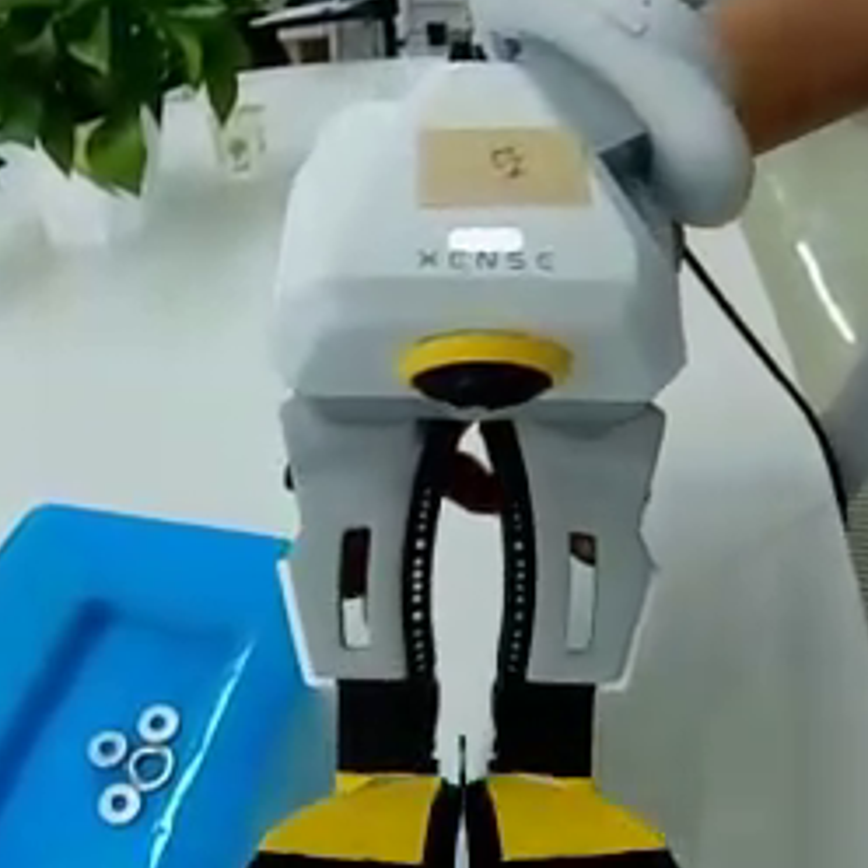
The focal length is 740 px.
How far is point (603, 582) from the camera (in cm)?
15.9
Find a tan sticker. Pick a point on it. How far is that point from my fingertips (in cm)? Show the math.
Where the fingertips would meet: at (476, 789), depth ≈ 11.6 cm
Tan sticker: at (509, 166), depth ≈ 10.3 cm
Ahead = object depth - fingertip depth = 10.3 - 11.6 = -1.3 cm
Right of the fingertips ≈ 0.4 cm
Down from the fingertips ≈ -9.9 cm
Total distance = √(ahead² + right² + down²) = √((-1.3)² + 0.4² + (-9.9)²) = 10.0 cm
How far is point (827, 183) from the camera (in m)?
3.29
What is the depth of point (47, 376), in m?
0.45
